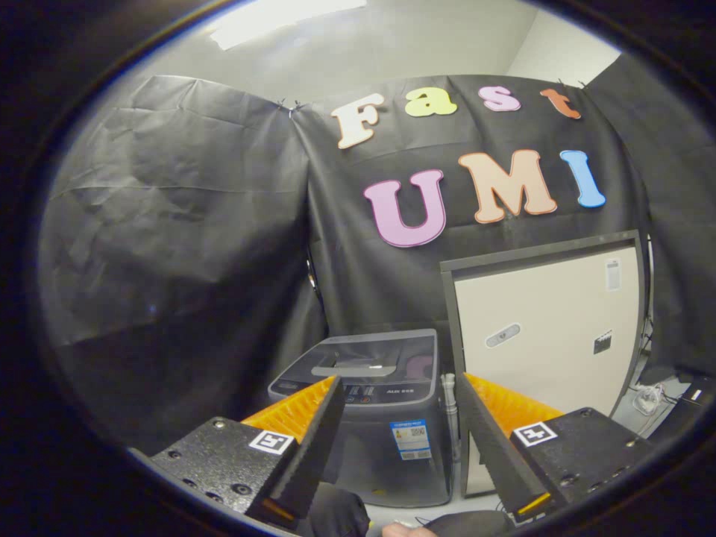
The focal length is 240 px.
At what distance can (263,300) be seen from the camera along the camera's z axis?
27.25 inches

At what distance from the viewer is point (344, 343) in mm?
671

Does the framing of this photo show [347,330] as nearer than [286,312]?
No

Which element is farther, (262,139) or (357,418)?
(262,139)

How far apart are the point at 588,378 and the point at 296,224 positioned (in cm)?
92.3

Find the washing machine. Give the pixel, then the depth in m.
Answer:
(374, 414), 0.344 m

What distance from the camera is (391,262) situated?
87.4 centimetres

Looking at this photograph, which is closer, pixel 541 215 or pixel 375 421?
pixel 375 421

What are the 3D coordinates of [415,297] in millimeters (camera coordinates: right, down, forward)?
(200, 119, 839)

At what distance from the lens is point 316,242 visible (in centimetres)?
86.8

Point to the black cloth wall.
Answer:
(171, 246)

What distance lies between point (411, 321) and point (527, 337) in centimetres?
58.7

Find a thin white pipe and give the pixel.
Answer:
[450,406]

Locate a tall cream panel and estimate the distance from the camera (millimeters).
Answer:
(549,350), 255 millimeters

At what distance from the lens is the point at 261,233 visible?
69.7 centimetres

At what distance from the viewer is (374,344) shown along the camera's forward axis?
63.2 centimetres

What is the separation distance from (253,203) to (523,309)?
0.762 metres

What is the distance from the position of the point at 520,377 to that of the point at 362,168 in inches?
35.94

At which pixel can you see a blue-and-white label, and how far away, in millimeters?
[409,439], 330 millimeters

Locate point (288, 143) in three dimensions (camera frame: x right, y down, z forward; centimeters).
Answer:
(-31.6, -59.3, 87.1)

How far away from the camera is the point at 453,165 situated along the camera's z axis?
736 millimetres

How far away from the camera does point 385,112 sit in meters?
0.830
